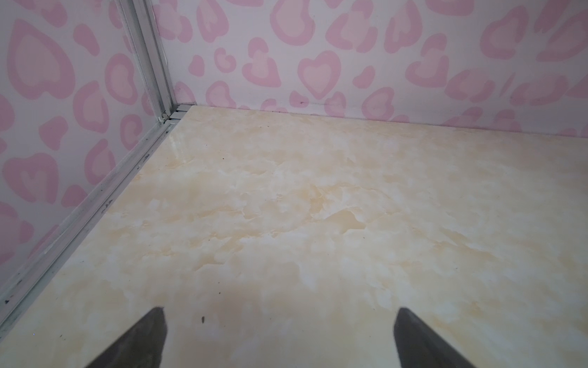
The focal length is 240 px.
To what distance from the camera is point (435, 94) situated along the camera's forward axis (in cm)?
42.8

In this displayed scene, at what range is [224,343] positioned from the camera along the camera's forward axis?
0.173 meters

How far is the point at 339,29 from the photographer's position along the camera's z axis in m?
0.377

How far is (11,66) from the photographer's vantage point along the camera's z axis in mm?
219

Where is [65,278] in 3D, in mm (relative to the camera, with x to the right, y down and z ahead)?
(-202, 78, 194)

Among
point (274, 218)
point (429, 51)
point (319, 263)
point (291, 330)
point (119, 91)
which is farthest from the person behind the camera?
point (429, 51)

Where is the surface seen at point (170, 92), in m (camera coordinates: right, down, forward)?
(-0.240, -0.165, 0.443)

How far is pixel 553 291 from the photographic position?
22.5 cm

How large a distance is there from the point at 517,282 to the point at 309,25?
39.1 centimetres

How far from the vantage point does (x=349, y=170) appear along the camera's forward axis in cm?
32.6

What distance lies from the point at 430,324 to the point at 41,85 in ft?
1.472

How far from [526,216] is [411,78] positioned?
247 mm

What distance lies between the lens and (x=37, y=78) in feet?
0.797

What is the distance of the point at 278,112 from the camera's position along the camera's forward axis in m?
0.427

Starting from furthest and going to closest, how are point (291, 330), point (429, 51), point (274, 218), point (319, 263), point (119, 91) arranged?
point (429, 51)
point (119, 91)
point (274, 218)
point (319, 263)
point (291, 330)

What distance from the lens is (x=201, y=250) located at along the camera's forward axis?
22.4 centimetres

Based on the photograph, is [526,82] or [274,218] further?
[526,82]

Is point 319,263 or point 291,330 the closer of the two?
point 291,330

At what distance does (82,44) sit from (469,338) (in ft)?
1.662

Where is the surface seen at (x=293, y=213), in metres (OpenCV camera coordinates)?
(-0.001, 0.031, 0.266)

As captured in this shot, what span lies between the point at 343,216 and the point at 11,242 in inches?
14.14

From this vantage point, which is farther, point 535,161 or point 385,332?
point 535,161

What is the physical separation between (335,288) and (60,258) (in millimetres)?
309
